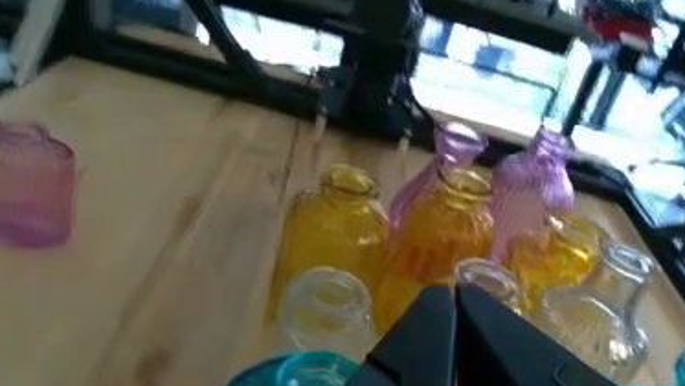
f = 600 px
> Estimate depth: point x=467, y=221.
34.3 centimetres
> Give me the range from the camera to point x=614, y=0.
258.3 centimetres
> Is the camera closer to point x=125, y=142 than to point x=8, y=153? Reply YES or NO.
NO
> Is point x=447, y=234 at a shallower depth than point x=228, y=151? Reply YES or NO.
YES
> From this vantage point, how far off is point x=241, y=328?
41.8 centimetres
> What distance is there between point x=8, y=153 and point x=125, y=142?
19.2 centimetres
